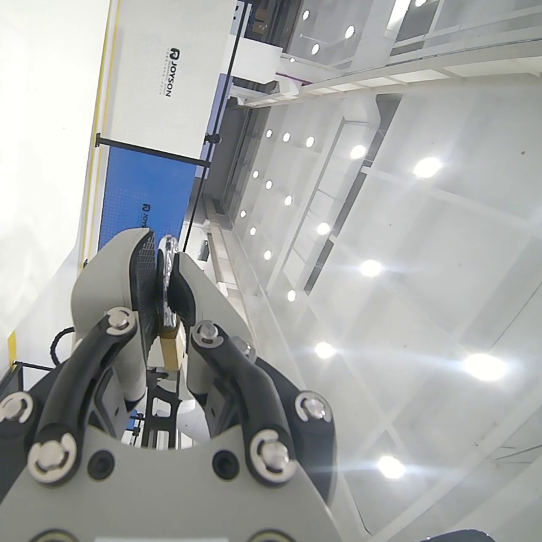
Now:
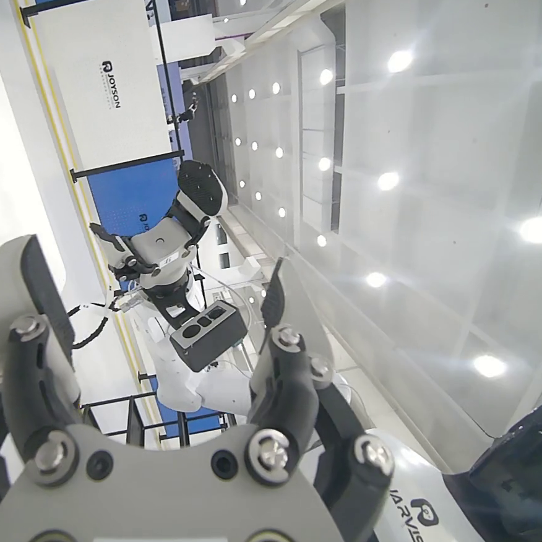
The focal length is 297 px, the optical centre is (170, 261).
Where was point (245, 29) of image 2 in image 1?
[306, 76]
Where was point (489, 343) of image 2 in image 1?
[399, 447]
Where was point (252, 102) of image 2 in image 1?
[283, 144]
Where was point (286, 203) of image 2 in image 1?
[275, 248]
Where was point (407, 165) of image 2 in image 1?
[393, 261]
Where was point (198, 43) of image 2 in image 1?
[260, 69]
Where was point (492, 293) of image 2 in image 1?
[419, 403]
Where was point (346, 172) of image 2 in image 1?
[338, 244]
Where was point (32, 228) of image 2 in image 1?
[67, 188]
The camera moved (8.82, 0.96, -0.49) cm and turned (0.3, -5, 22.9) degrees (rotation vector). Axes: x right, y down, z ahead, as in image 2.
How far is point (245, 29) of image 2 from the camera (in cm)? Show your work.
In image 1: (306, 76)
Lens distortion: too large to triangulate
Estimated depth ≈ 546.8 cm
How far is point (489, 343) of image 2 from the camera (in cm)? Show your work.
In image 1: (399, 447)
Lens distortion: too large to triangulate
Estimated depth ≈ 335.2 cm
